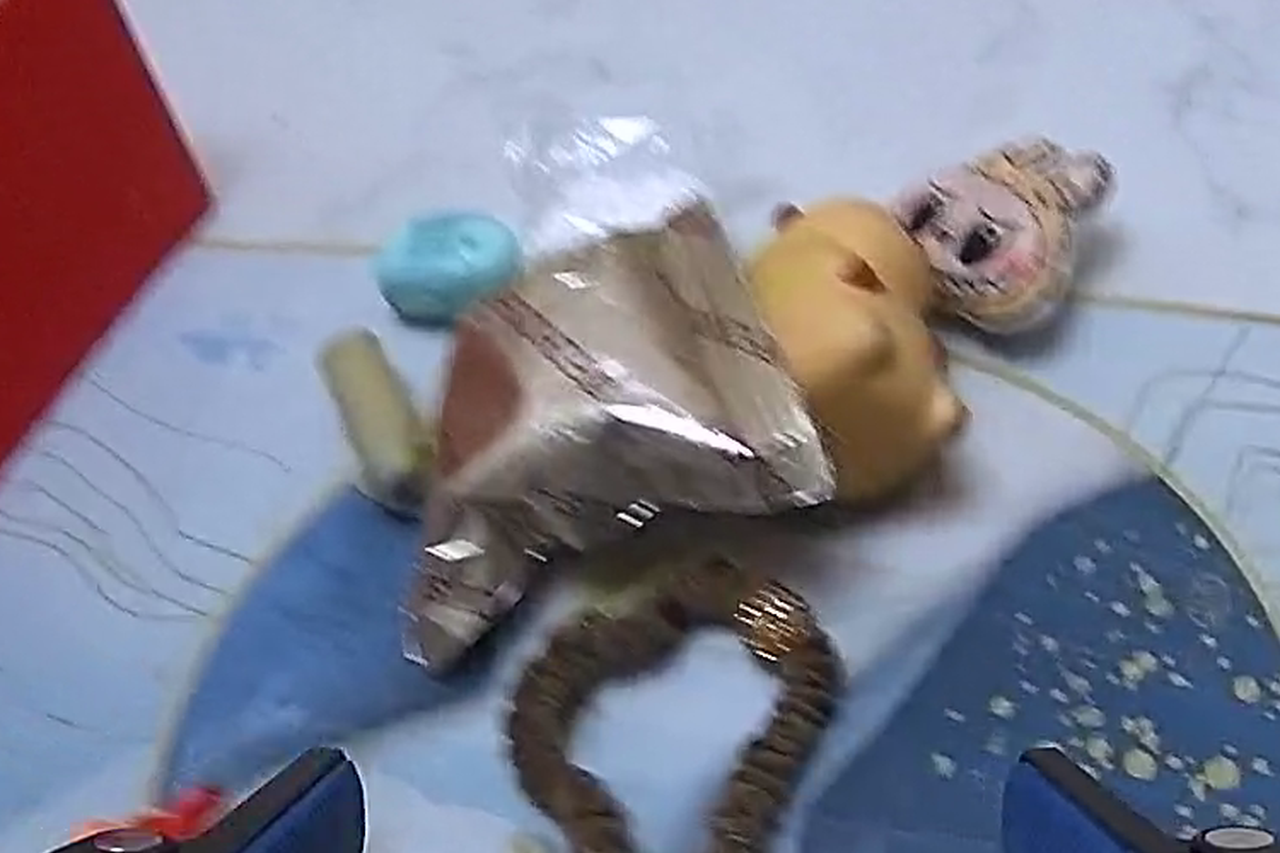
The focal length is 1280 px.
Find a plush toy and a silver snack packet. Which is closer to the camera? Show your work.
Plush toy: pixel (997, 224), depth ≈ 29.1 cm
Silver snack packet: pixel (616, 386), depth ≈ 25.0 cm
Comparison: 25.0 < 29.1
Closer: silver snack packet
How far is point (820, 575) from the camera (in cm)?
27.1
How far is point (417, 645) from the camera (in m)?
0.269
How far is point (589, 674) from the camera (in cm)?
25.8
